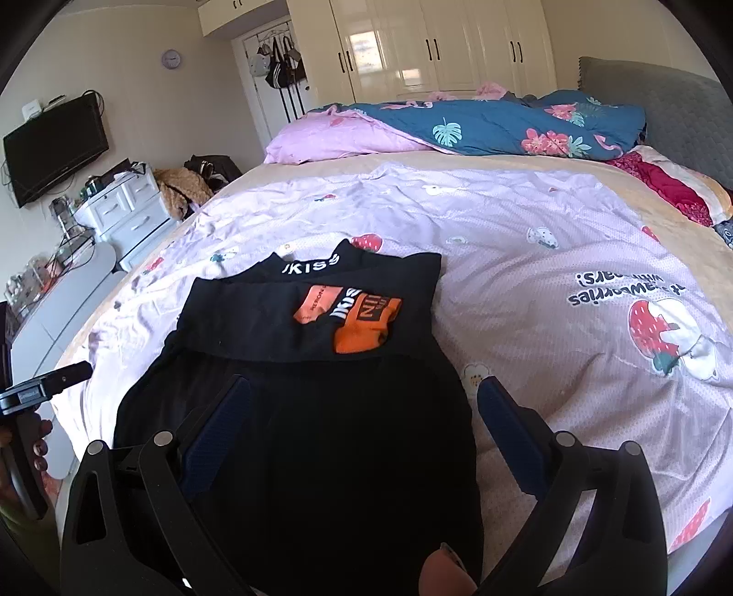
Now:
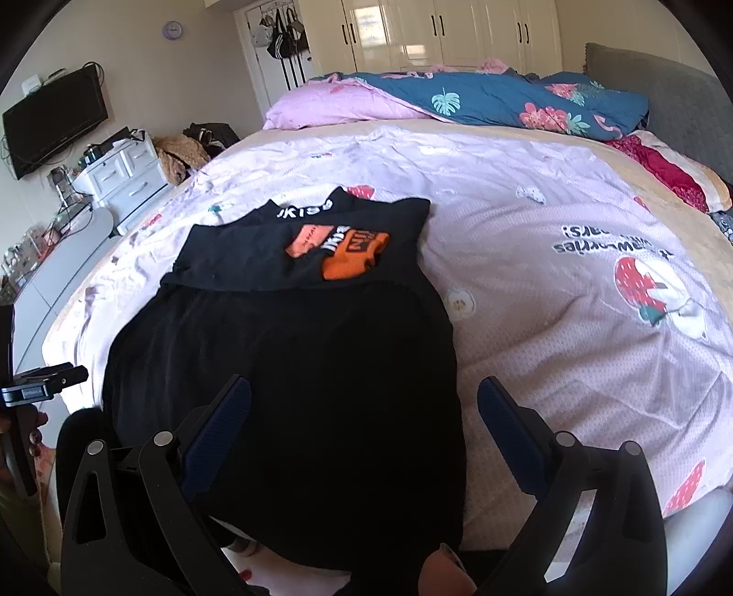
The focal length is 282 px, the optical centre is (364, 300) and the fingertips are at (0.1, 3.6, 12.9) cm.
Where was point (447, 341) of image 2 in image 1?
[465, 424]
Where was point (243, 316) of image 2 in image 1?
[254, 390]
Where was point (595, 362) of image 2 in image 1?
[610, 432]
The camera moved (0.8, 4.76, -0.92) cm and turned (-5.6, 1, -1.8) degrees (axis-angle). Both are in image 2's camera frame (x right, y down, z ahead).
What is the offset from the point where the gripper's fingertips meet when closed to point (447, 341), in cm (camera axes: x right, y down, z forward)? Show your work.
Match in image 1: (465, 424)
Lens distortion: too large to triangulate
Depth by eye ≈ 20.1 cm
Right of the camera ≈ 6.1 cm
Down from the camera ≈ 3.0 cm
Offset = (right, down, depth) - fingertips = (6.1, 3.0, 20.1) - (0.1, 3.6, 12.9) = (6.0, -0.6, 7.2) cm
Is that point where the fingertips would close? no
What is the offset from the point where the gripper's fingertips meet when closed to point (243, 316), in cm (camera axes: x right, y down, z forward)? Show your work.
Match in image 1: (254, 390)
Lens distortion: too large to triangulate
Depth by eye ≈ 28.2 cm
Right of the camera ≈ -12.9 cm
Down from the camera ≈ 1.7 cm
Offset = (right, down, depth) - fingertips = (-12.9, 1.7, 28.2) - (0.1, 3.6, 12.9) = (-13.0, -1.9, 15.3) cm
Is that point where the fingertips would close? no
